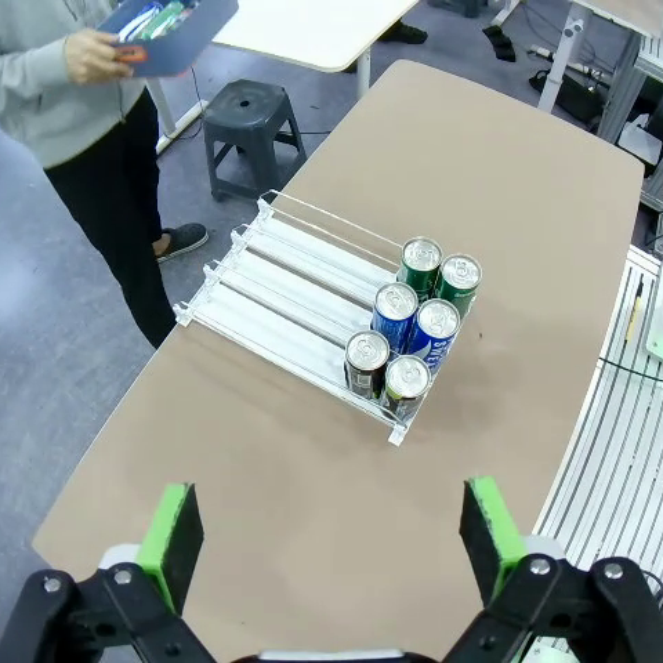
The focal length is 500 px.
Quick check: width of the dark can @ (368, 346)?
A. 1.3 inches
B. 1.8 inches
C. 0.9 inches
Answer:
B
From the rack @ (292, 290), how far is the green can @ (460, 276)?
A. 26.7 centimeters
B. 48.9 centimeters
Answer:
A
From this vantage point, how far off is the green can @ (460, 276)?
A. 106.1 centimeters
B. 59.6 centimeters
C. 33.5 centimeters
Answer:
B
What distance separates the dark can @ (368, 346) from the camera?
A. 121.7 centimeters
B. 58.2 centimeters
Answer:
B
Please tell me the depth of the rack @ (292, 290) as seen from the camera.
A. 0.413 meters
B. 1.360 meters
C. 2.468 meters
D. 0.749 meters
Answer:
D
